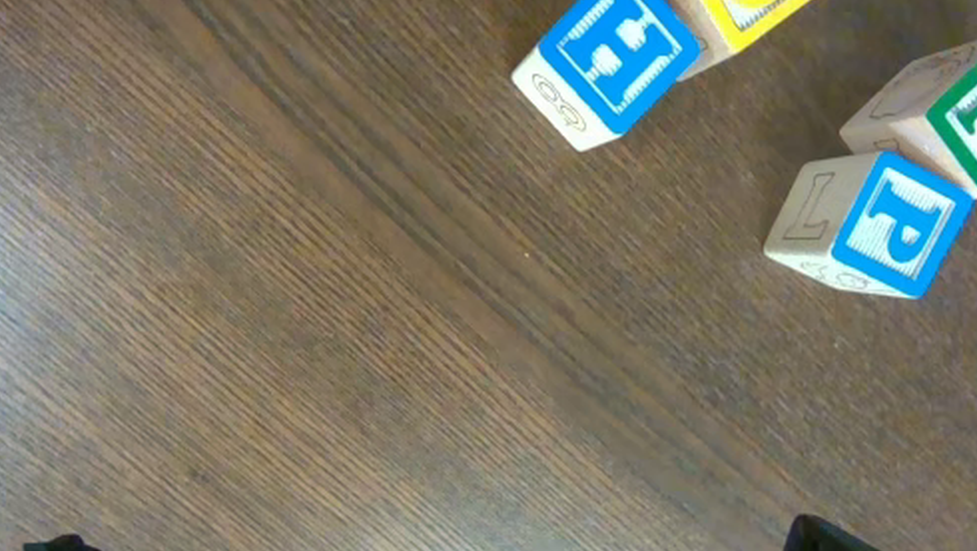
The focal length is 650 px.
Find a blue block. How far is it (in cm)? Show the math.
Pixel: (910, 210)
Edge pixels: (876, 278), (929, 172)
Apparent size = sqrt((929 - 876)^2 + (278 - 172)^2) = 119 px
True size: about 2.9 cm
Depth = focal length * true size / apparent size = 650 * 2.9 / 119 = 15.8 cm
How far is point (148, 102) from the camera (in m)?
0.178
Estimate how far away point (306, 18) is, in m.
0.178
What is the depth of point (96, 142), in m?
0.179
